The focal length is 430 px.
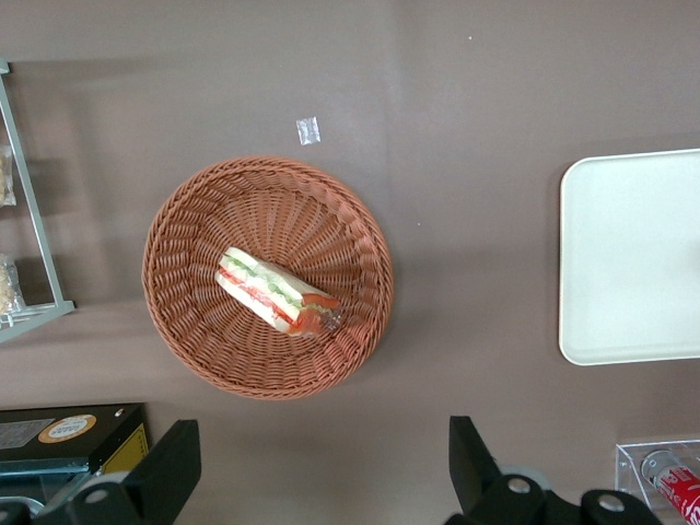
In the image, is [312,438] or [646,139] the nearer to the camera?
[646,139]

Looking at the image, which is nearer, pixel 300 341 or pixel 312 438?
pixel 300 341

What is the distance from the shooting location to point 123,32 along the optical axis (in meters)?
0.500

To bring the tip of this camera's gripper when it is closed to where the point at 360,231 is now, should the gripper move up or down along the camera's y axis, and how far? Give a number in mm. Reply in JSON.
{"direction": "up", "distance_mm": 96}

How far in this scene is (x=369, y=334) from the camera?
50.4 centimetres

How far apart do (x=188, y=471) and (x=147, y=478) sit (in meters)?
0.029

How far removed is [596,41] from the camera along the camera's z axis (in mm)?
485

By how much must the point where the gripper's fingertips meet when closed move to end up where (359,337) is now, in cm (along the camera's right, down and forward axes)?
(1.9, 3.1, 35.5)

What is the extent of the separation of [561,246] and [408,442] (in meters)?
0.333

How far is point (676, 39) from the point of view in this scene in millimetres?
482

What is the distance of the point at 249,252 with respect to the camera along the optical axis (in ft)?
1.721

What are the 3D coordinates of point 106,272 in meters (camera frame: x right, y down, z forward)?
(-0.327, 0.005, 0.559)

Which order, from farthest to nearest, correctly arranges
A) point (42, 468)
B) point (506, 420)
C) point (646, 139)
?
point (506, 420) → point (646, 139) → point (42, 468)

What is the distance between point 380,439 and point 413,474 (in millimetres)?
73

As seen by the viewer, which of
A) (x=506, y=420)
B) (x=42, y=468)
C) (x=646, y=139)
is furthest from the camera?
(x=506, y=420)

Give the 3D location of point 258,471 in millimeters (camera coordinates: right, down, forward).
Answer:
(-137, 293, 610)

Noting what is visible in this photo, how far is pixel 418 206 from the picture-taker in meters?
0.528

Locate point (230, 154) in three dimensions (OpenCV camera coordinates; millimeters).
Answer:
(-152, -141, 524)

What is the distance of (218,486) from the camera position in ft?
2.023

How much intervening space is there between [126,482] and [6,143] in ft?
1.932

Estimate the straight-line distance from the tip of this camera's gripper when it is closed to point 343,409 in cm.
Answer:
44.5

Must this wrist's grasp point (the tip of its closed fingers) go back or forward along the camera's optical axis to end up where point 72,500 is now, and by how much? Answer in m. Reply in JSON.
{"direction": "back", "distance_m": 0.064}

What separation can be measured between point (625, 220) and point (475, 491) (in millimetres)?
520

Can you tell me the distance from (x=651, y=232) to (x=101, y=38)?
70.8 centimetres

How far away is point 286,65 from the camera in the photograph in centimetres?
50.1

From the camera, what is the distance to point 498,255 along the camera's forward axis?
0.537 metres

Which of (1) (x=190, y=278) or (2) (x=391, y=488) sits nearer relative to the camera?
(1) (x=190, y=278)
